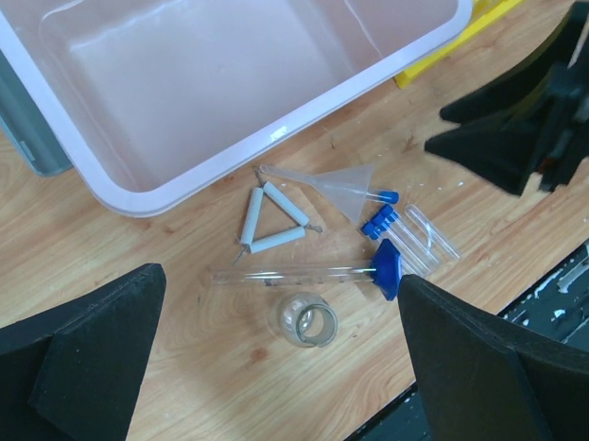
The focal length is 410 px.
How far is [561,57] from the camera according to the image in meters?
0.264

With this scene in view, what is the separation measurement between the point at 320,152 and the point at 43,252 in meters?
0.269

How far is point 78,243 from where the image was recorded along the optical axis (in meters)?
0.349

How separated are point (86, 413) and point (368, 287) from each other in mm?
339

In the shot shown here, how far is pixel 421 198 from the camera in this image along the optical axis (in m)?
0.431

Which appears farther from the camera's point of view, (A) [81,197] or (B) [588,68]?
(A) [81,197]

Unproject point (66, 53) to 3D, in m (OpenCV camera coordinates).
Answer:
(-0.202, -0.148, 0.353)

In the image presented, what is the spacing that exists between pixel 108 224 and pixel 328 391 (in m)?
0.257

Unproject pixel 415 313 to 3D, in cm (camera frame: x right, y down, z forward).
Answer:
(3.8, 2.9, 13.0)

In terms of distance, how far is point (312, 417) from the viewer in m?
0.382

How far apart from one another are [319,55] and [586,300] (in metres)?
0.402

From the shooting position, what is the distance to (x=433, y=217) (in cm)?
43.2

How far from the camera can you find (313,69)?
0.413m

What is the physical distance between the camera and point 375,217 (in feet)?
1.337

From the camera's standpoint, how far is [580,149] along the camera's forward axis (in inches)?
9.85

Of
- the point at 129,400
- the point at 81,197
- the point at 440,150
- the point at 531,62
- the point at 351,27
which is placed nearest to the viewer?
the point at 129,400

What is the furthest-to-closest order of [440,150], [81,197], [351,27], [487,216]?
[487,216] > [351,27] > [81,197] > [440,150]

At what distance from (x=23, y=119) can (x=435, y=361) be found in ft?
0.826

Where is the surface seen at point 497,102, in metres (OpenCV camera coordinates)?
(0.152, -0.088, 0.310)

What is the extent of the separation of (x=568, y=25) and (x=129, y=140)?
0.338 m

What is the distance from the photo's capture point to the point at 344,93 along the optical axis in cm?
26.2

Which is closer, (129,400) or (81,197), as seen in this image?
(129,400)

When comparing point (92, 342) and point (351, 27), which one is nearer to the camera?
point (92, 342)
